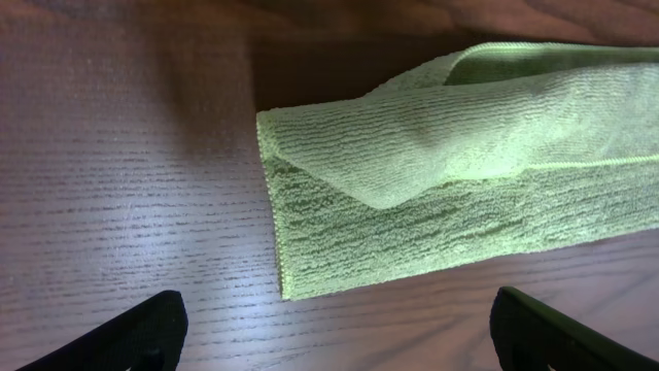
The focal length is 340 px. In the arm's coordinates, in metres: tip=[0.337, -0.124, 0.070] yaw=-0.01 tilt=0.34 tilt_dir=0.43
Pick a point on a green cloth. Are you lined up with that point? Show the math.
Green cloth: pixel (486, 161)
Going straight down, the gripper lands at: (288, 219)
Error right in the image ≈ 0.103 m
Error up in the image ≈ 0.022 m
Image right, in the arm's axes = (cos(yaw), sin(yaw)) = (cos(-0.01), sin(-0.01)) = (1.000, -0.010)
Image up, in the arm's axes = (-sin(yaw), cos(yaw)) = (0.010, 1.000)
Move = error right * image right + error up * image up = 0.103 * (1.000, -0.010) + 0.022 * (0.010, 1.000) = (0.103, 0.021) m
Target = tip + move = (0.337, -0.124) + (0.103, 0.021) = (0.440, -0.103) m
Distance to move = sqrt(0.103^2 + 0.021^2) = 0.105 m
Lined up (within 0.02 m)? 0.105 >= 0.02, so no
